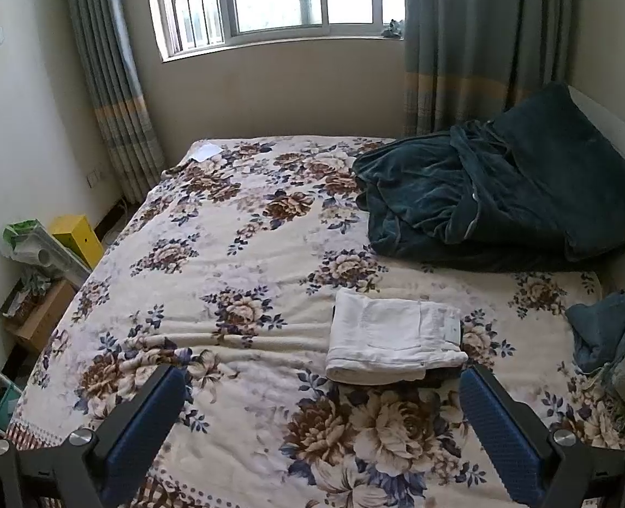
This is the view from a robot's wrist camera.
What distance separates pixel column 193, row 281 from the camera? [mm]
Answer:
889 millimeters from the camera.
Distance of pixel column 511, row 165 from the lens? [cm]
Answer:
It's 95.3 centimeters away.
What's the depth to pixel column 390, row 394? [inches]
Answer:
Estimated at 24.6 inches.
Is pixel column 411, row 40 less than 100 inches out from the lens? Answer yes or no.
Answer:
yes
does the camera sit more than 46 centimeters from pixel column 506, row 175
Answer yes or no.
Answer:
yes
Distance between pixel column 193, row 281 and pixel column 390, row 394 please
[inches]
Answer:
I'd say 23.4 inches.
